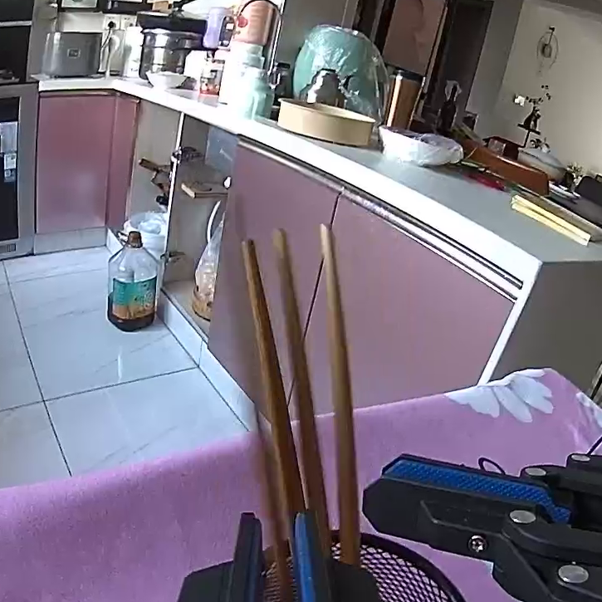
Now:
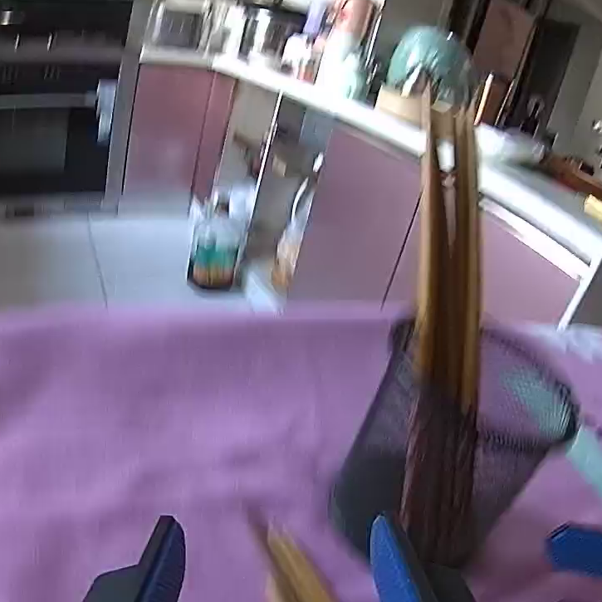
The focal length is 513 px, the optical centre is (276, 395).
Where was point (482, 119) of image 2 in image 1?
[395, 119]
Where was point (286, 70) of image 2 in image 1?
[188, 86]
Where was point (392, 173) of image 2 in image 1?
[302, 191]
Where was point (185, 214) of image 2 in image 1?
[101, 246]
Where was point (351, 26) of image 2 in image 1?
[251, 33]
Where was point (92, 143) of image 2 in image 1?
[0, 183]
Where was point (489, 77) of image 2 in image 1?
[399, 74]
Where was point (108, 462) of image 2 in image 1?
out of view
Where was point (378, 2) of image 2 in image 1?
[277, 5]
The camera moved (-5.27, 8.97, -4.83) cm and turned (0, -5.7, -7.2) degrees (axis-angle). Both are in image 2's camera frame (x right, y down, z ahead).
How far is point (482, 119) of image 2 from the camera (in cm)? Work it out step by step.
Same point in image 1: (395, 119)
Lens distortion: too large to triangulate
Estimated depth ~ 109.3 cm
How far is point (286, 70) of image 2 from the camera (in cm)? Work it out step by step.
Same point in image 1: (188, 86)
Lens distortion: too large to triangulate
Estimated depth ~ 163.2 cm
